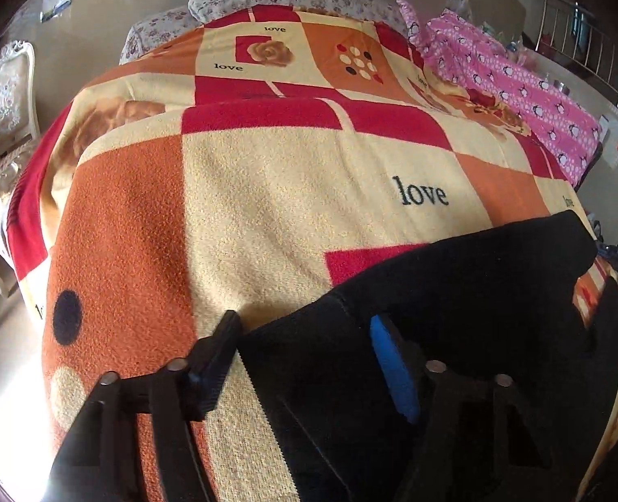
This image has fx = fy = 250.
what depth is the surface at <440, 118> at
Measure in meters. Return JSON.

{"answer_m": 0.243}

How far into the scene is the surface at <474, 84>, counting from the camera? Measure in meters. Return JSON.

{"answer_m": 0.806}

Please report the distance between the lens and the surface at <210, 60>. Measure in meters. Return JSON.

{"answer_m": 0.364}

What's the camera depth reading for the surface at <387, 124>? Measure in meters. Return JSON.

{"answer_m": 0.208}

Quick check: how far is the surface at <494, 213> from the surface at <210, 60>? Measure in meters. Return JSON.

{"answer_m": 0.541}

Estimate the depth separation of the surface at <337, 113> relative to the surface at <141, 287>. Measure in meters. Return JSON.

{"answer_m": 0.081}

Estimate the true distance between the surface at <474, 84> and the surface at <440, 118>. Measure in meters. Return JSON.

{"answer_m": 1.069}

